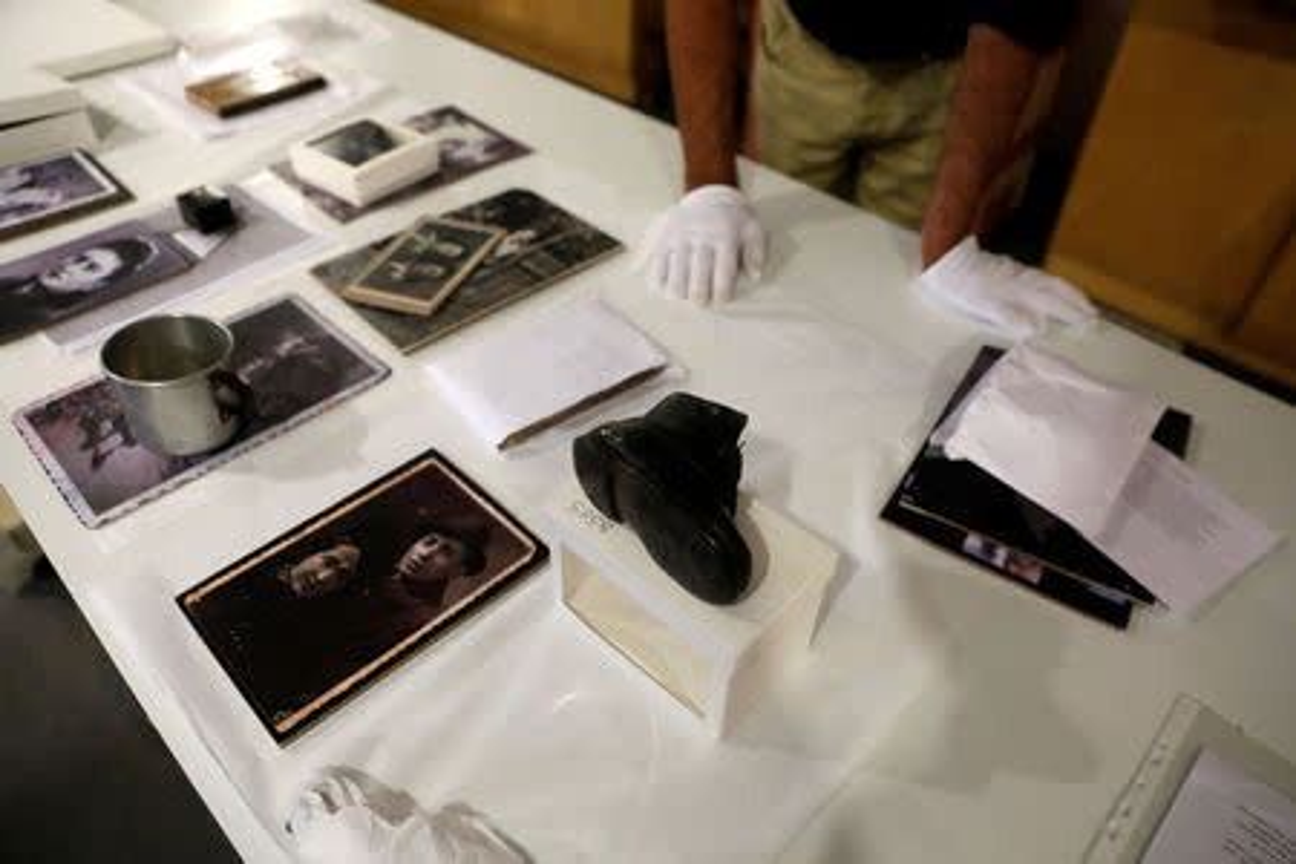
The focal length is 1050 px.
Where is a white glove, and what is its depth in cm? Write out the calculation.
Pixel: (1003, 292)
Opposite edges: (923, 272), (1095, 315)
Size in the image = √((1095 − 923)² + (315 − 272)²) = 177 px
Physical size ≈ 14.2 cm
Depth = focal length × physical size / size in the image = 1050 × 14.2 / 177 = 84.2 cm
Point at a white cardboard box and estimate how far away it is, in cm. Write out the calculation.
Pixel: (686, 623)
Opposite edges: (560, 571), (810, 637)
Size in the image = √((810 − 560)² + (637 − 571)²) = 259 px
Physical size ≈ 13.6 cm
Depth = focal length × physical size / size in the image = 1050 × 13.6 / 259 = 55.1 cm
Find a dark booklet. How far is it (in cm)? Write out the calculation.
Pixel: (358, 591)
Opposite edges: (223, 666), (505, 511)
Size in the image = √((505 − 223)² + (666 − 511)²) = 322 px
Physical size ≈ 18.7 cm
Depth = focal length × physical size / size in the image = 1050 × 18.7 / 322 = 61.0 cm
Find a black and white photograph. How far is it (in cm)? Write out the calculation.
Pixel: (260, 361)
Opposite edges: (47, 470), (358, 347)
Size in the image = √((358 − 47)² + (470 − 347)²) = 334 px
Physical size ≈ 22.7 cm
Depth = focal length × physical size / size in the image = 1050 × 22.7 / 334 = 71.4 cm
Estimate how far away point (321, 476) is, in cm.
67.6
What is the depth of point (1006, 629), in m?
0.613
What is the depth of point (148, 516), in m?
0.647
